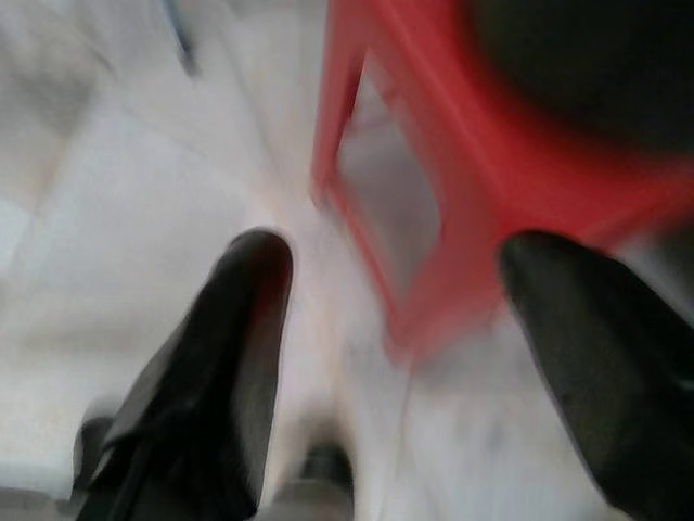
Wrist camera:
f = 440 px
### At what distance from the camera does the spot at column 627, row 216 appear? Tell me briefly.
0.239 m or so.

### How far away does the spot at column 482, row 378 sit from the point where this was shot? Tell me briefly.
Estimated at 0.647 m.

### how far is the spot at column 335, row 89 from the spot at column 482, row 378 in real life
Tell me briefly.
Looks like 0.459 m.

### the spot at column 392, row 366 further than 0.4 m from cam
yes

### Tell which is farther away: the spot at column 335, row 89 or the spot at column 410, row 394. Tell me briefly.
The spot at column 410, row 394 is further.

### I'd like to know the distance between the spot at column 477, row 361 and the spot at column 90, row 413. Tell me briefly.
Estimated: 0.574 m.

